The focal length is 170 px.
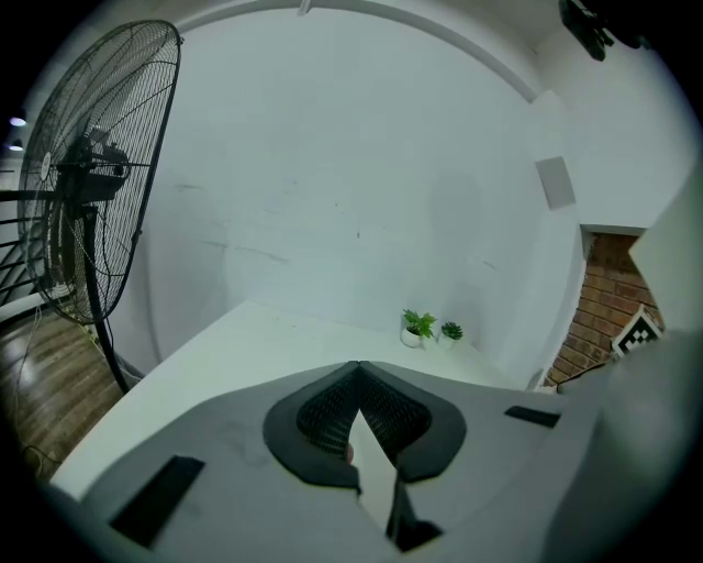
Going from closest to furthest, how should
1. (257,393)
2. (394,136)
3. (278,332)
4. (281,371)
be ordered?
(257,393), (281,371), (278,332), (394,136)

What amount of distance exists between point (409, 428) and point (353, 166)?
47.5 cm

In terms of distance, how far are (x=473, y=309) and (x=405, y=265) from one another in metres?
0.311

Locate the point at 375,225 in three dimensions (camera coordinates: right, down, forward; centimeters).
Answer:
(5.6, -14.1, 40.7)

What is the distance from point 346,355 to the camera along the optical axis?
1.057 feet

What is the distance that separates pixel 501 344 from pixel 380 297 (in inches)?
24.43

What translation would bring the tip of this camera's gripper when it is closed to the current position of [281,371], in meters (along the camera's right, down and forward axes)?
(-0.122, 0.090, 0.124)

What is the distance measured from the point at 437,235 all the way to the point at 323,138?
40.5 cm

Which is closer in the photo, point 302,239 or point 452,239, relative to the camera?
point 302,239

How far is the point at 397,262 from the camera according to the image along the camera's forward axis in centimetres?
43.3

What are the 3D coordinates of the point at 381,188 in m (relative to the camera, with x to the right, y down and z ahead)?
(0.074, -0.238, 0.389)

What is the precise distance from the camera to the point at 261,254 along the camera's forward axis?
392 millimetres

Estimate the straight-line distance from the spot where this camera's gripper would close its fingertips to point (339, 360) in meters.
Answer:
0.223

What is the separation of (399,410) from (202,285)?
22.16 inches

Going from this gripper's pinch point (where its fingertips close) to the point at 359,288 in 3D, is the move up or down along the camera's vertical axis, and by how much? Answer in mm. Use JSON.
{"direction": "up", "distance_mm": 34}

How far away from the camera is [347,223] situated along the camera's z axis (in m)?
0.400

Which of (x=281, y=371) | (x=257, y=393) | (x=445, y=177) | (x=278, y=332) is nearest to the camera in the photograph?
(x=257, y=393)

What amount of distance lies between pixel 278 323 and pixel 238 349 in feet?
0.396

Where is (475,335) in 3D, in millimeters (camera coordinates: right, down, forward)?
(452, 202, 517)

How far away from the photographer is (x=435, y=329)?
19.24 inches

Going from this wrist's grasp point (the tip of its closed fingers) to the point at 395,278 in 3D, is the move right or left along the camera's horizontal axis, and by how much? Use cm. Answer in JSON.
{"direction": "right", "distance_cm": 10.9}

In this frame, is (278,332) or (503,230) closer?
(278,332)

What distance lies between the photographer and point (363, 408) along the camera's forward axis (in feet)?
0.316

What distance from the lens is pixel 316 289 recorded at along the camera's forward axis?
1.397ft

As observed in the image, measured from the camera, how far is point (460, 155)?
0.383 m

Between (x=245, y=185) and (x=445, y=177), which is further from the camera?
(x=445, y=177)

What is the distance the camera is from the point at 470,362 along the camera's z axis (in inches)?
15.74
